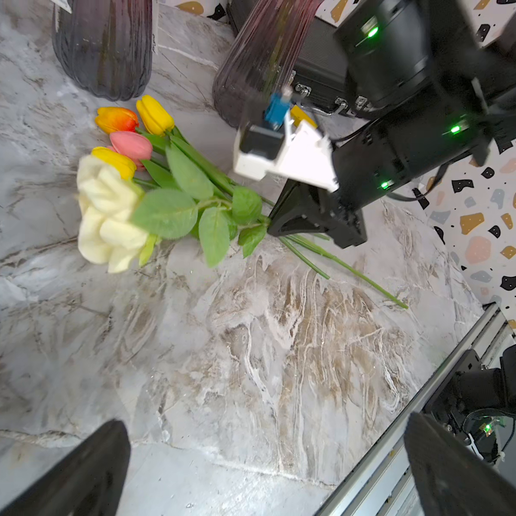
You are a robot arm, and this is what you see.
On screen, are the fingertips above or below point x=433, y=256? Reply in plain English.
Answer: The fingertips appear below point x=433, y=256 in the frame.
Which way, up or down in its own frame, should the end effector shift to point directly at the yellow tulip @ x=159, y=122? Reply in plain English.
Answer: To aim directly at the yellow tulip @ x=159, y=122, the end effector must shift, in its own frame, up.
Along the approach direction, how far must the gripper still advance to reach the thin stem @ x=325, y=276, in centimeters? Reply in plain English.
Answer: The forward offset of the thin stem @ x=325, y=276 from the gripper's fingertips along the approach axis is 31.1 centimeters.
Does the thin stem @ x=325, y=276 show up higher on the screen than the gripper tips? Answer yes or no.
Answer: Yes.
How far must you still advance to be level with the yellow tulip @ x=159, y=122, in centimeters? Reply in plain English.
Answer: The along-axis distance from the fingertips to the yellow tulip @ x=159, y=122 works out to 30.2 centimeters.
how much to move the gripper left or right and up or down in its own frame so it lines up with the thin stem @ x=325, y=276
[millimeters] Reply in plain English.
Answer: The in-plane displacement from the gripper axis to the thin stem @ x=325, y=276 amounts to 85 millimeters to the right and 114 millimeters down.
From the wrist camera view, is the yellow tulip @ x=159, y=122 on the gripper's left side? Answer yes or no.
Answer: Yes
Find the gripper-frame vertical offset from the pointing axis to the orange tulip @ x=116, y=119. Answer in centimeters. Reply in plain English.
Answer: The TCP, moving up or down in the end effector's frame to center on the orange tulip @ x=116, y=119, needs to go 8.2 centimeters up.
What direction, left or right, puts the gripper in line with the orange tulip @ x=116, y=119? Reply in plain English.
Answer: The lateral correction needed for the orange tulip @ x=116, y=119 is to the left.
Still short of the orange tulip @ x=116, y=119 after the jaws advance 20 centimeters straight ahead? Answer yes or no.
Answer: Yes
